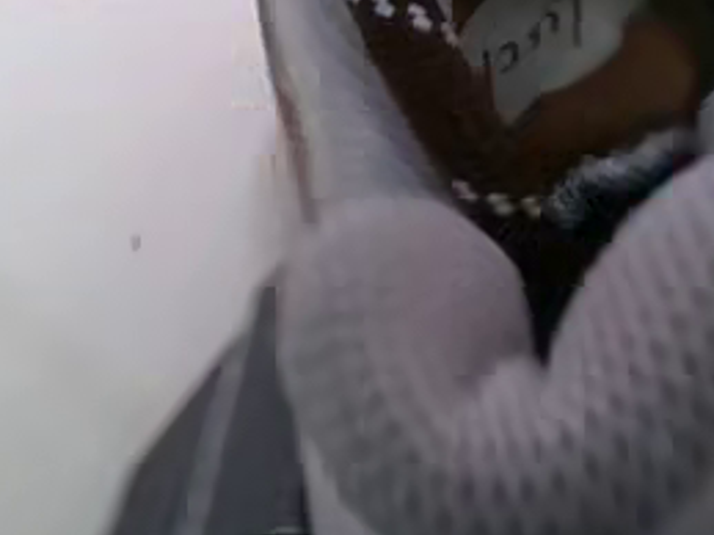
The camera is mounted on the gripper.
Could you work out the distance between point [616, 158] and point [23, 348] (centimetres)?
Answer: approx. 7.7 centimetres
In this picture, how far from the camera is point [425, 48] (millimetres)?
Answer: approx. 69 millimetres
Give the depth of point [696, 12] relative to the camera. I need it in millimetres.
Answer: approx. 74 millimetres
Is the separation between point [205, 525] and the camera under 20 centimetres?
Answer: yes
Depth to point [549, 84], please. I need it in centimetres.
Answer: approx. 7.7 centimetres
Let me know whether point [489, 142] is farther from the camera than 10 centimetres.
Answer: no
